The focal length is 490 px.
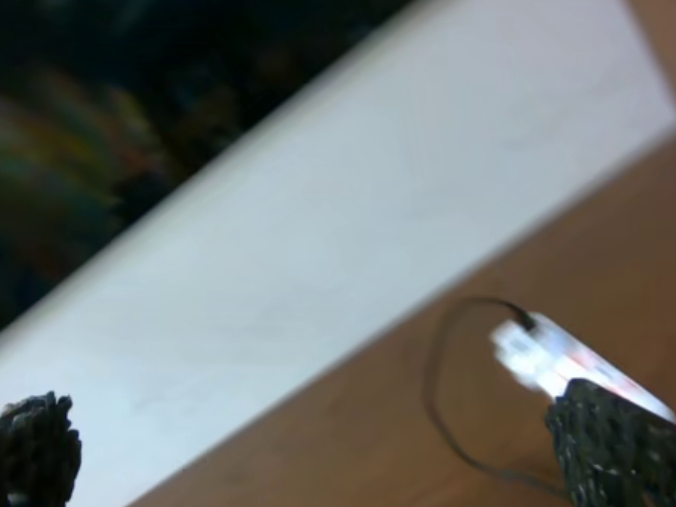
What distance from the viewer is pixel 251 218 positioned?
0.736 meters

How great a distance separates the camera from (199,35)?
75.5 centimetres

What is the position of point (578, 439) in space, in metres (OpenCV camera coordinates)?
(0.042, 0.033, 0.090)

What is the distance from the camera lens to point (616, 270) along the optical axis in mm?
631

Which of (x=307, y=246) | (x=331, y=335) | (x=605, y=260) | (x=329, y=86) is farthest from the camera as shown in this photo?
(x=331, y=335)

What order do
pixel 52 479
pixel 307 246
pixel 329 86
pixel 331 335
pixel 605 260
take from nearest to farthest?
pixel 52 479 → pixel 605 260 → pixel 329 86 → pixel 307 246 → pixel 331 335

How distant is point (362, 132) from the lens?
725 mm

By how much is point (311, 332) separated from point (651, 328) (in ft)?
1.520

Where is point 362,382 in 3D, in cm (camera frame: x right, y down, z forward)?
(3.6, 19.5, 74.7)

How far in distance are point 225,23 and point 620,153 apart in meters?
0.649

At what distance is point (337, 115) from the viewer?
71.1 cm

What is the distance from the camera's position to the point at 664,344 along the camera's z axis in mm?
511

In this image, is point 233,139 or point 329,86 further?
point 233,139

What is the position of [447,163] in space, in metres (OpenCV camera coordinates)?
(0.164, -0.136, 0.759)

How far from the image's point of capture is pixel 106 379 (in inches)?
30.61

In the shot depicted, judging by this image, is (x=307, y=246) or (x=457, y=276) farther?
(x=457, y=276)

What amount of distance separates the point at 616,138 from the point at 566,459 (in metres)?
0.824

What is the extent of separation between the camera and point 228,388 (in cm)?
81.7

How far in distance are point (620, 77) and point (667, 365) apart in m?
0.470

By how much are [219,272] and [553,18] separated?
2.001 ft

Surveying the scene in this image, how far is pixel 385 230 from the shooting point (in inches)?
30.53

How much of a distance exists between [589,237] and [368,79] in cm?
38.1
